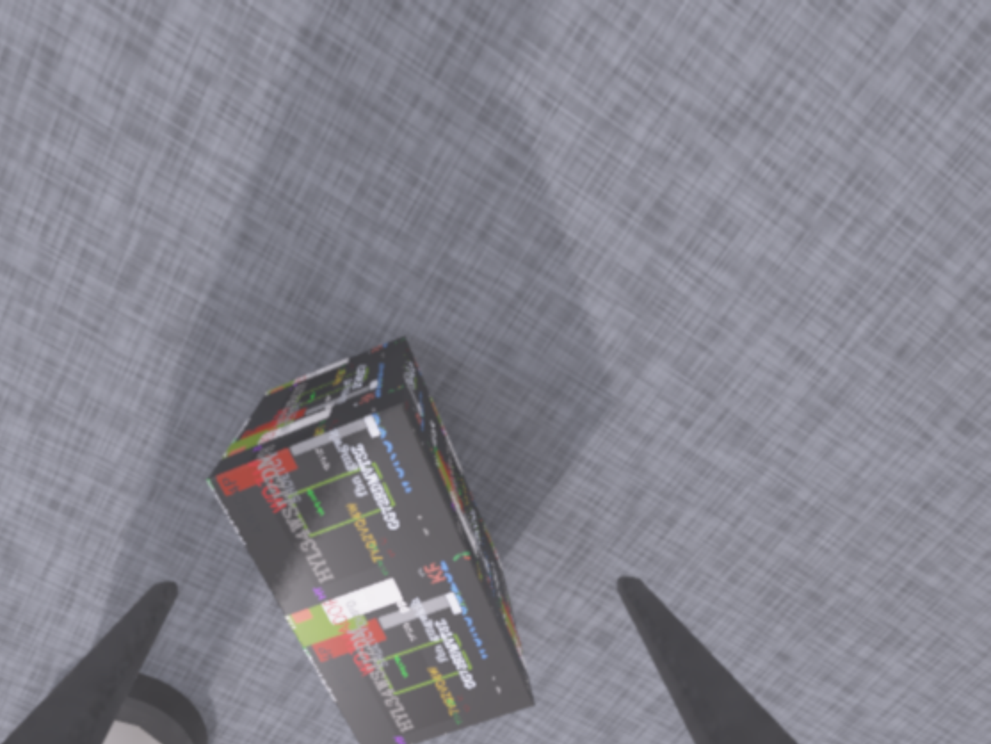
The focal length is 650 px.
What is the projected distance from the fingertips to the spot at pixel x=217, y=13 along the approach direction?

The forward distance from the fingertips along the tool axis to the spot at pixel x=217, y=13 is 16.8 centimetres.

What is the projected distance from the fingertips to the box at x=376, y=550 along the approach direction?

The forward distance from the fingertips along the tool axis to the box at x=376, y=550 is 7.0 centimetres.

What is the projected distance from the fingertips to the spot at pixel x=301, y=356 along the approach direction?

The forward distance from the fingertips along the tool axis to the spot at pixel x=301, y=356 is 16.6 centimetres.

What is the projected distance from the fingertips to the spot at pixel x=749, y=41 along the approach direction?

The forward distance from the fingertips along the tool axis to the spot at pixel x=749, y=41 is 16.5 centimetres.

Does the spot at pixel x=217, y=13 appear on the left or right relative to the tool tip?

To line up with the spot at pixel x=217, y=13, the gripper must shift left.

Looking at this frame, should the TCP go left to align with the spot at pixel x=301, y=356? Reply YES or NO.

YES

